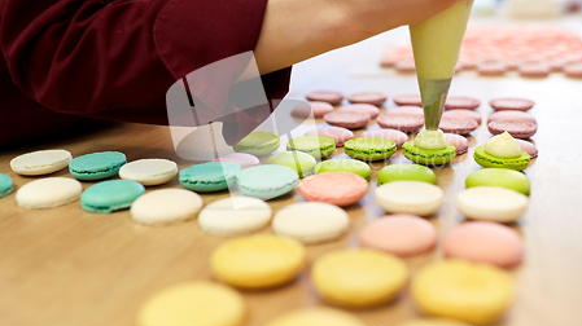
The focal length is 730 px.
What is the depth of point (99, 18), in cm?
50.3
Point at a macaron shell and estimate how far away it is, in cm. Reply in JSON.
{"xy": [258, 261], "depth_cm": 39.0}
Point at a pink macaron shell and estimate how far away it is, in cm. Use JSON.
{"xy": [485, 243], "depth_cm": 40.4}
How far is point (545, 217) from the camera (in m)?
0.45
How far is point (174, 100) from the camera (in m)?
0.53
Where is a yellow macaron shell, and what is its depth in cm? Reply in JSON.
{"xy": [463, 291], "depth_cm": 36.4}
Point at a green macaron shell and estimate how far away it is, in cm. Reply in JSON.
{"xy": [110, 195], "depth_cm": 48.0}
